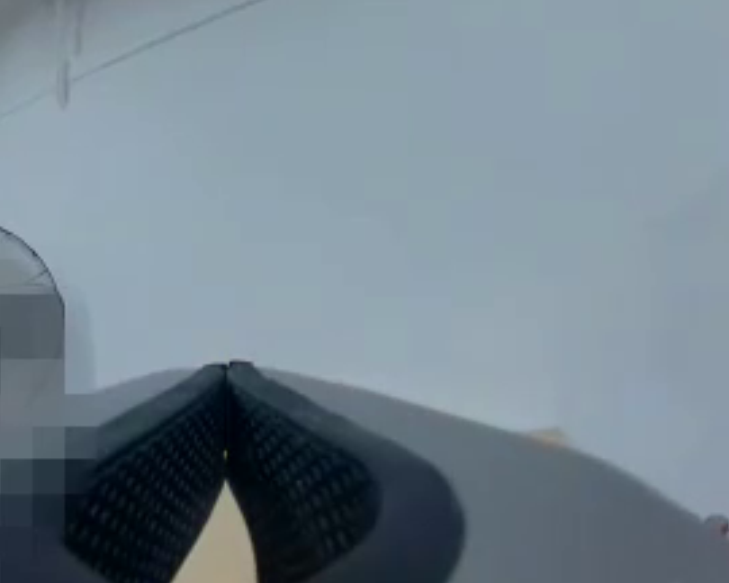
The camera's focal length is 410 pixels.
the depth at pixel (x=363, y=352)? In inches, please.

42.9 inches

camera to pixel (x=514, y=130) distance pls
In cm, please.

98.6 centimetres

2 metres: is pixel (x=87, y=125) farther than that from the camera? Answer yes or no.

No

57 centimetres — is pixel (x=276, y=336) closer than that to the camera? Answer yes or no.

No

